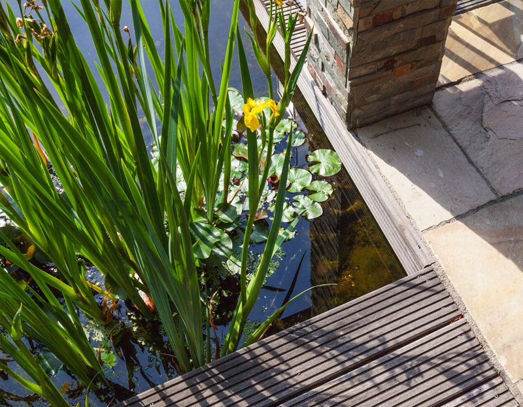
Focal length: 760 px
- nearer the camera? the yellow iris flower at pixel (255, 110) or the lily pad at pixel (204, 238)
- The yellow iris flower is closer to the camera.
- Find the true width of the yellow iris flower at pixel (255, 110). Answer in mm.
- Something like 75 mm.
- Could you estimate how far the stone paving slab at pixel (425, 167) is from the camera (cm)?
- About 240.8 cm.
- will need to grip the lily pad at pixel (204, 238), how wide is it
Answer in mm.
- 100 mm
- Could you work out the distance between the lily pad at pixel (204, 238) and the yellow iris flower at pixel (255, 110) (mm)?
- Roughly 706 mm.
